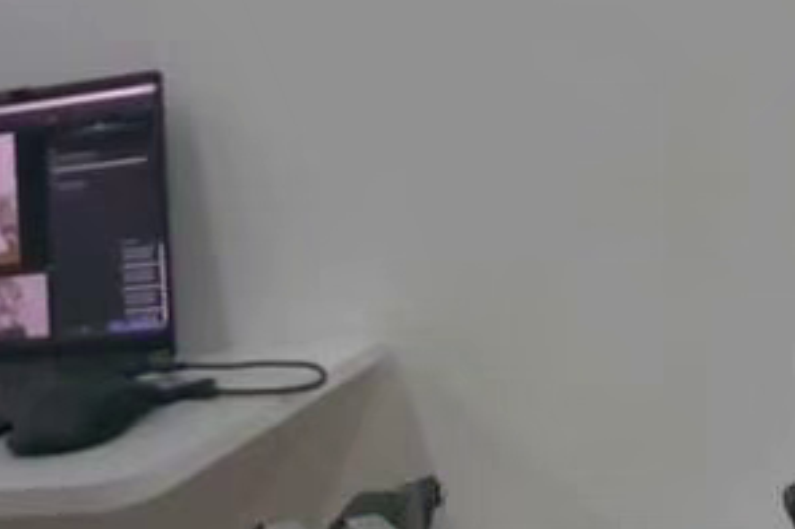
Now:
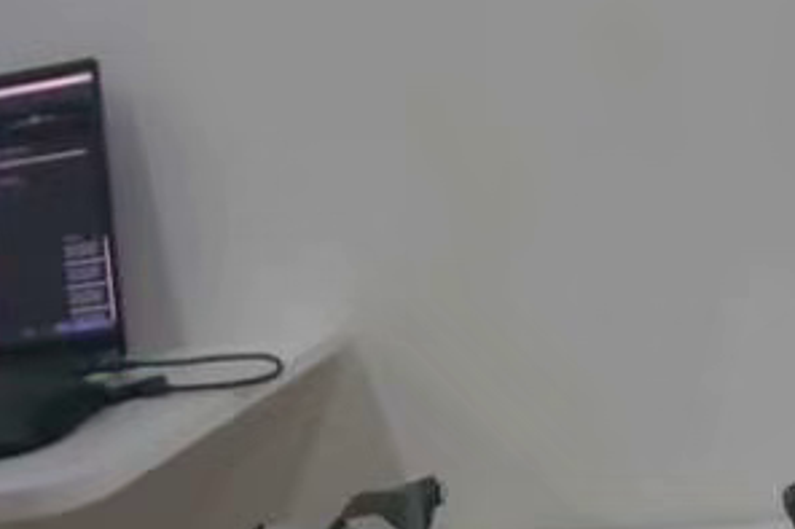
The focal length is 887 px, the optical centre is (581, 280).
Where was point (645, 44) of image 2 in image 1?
[690, 75]
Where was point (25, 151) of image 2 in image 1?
[89, 157]
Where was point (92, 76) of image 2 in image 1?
[155, 87]
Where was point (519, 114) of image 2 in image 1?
[564, 138]
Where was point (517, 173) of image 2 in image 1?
[558, 196]
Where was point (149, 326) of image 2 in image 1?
[197, 327]
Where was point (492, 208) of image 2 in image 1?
[533, 229]
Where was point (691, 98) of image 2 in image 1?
[732, 129]
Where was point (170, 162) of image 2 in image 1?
[225, 172]
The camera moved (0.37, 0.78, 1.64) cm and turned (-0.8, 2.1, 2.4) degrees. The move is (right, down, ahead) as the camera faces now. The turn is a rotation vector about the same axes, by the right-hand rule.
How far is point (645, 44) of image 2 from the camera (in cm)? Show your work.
In image 1: (690, 75)
Lens distortion: small
Without the rotation = (690, 75) rotated by (0.8, -2.1, -2.4) degrees = (649, 59)
Disparity in y = 59 - 44 = 15 px
Pixels from centre = 59 - 280 = -221 px
Depth = (focal length · move down - pixels from centre · move ahead) / disparity = (887 · 0.78 - (-221) · 1.64) / 15 = (691.86 - (-362.44)) / 15 = 1054.3 / 15 = 70.3 cm
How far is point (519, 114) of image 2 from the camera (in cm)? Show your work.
In image 1: (564, 138)
Lens distortion: small
Without the rotation = (564, 138) rotated by (0.8, -2.1, -2.4) degrees = (525, 127)
Disparity in y = 127 - 114 = 13 px
Pixels from centre = 127 - 280 = -153 px
Depth = (focal length · move down - pixels from centre · move ahead) / disparity = (887 · 0.78 - (-153) · 1.64) / 13 = (691.86 - (-250.92)) / 13 = 942.78 / 13 = 72.5 cm
